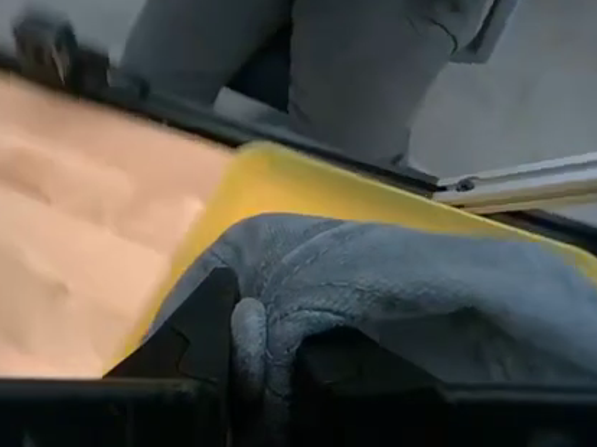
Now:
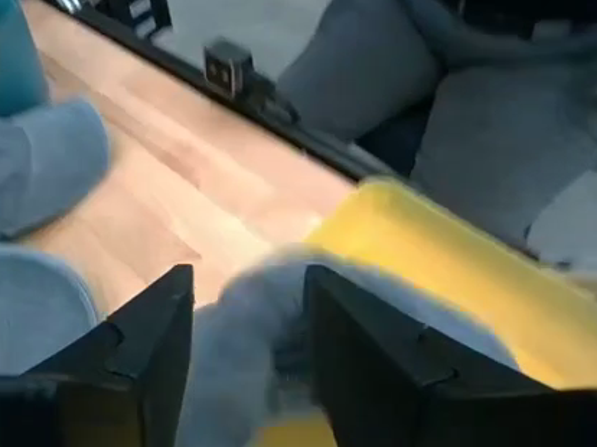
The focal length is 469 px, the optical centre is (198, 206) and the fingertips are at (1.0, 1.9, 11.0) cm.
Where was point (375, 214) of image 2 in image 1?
[260, 181]
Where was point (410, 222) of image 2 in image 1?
[296, 183]
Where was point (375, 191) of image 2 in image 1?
[253, 158]
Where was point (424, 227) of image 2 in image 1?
[312, 183]
